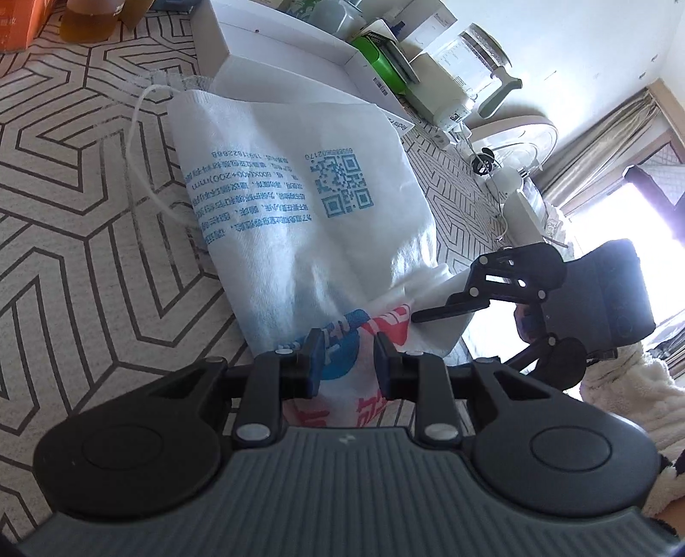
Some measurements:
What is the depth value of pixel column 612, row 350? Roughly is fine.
Roughly 8 inches
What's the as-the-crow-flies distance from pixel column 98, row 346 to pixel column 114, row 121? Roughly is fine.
Roughly 6 inches
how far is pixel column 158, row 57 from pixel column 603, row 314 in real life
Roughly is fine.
Roughly 18 inches
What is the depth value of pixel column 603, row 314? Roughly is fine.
Roughly 8 inches
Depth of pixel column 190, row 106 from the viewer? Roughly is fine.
Roughly 6 inches
